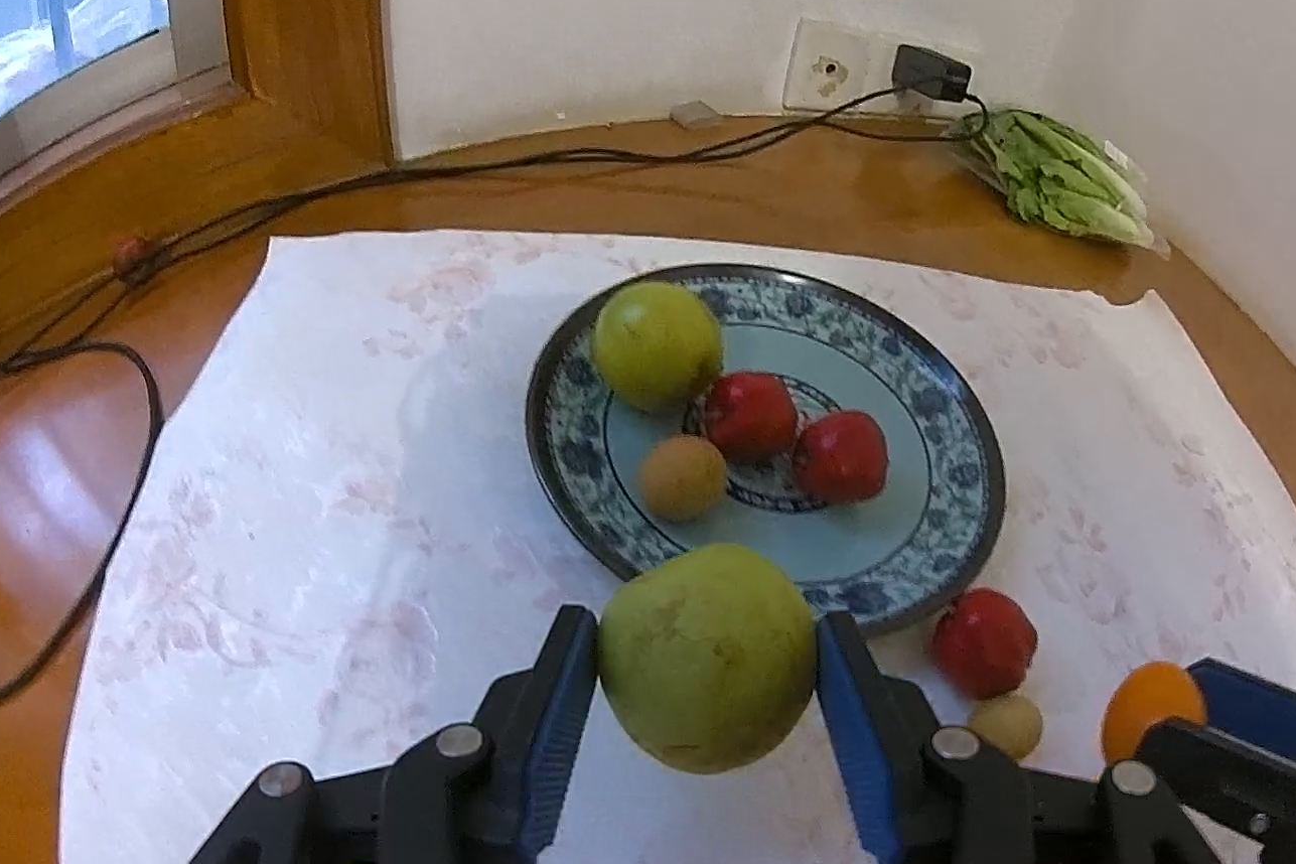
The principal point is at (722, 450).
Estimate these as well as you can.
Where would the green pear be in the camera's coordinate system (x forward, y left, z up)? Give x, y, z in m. (0.102, 0.000, -0.033)
